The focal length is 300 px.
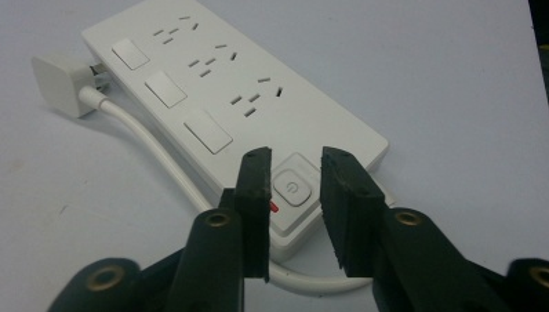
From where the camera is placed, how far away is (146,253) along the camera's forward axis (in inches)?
6.33

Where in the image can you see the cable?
[152,144]

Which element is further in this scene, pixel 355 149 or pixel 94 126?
pixel 94 126

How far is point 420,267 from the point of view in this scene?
0.058 meters

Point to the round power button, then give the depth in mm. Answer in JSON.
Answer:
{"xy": [293, 188], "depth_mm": 151}

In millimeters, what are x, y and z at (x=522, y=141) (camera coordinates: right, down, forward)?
(163, -10, 198)

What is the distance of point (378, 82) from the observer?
22.3cm

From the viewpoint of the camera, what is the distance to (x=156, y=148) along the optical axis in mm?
173

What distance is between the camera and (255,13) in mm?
263

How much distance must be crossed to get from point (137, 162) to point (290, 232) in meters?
0.110

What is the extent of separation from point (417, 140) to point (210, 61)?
146 mm

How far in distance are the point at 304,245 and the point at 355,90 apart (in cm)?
11.9

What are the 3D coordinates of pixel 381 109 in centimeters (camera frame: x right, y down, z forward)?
(7.5, -3.2, 21.1)

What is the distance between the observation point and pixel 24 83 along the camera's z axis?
0.221 m

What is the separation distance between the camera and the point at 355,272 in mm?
79

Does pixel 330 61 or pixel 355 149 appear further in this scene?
pixel 330 61

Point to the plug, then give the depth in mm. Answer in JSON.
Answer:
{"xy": [57, 83], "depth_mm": 188}

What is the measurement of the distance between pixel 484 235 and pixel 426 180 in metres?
0.041

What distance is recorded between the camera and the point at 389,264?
0.064 metres

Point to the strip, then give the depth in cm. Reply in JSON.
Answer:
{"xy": [220, 93], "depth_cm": 18.5}

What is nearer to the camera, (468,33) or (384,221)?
(384,221)
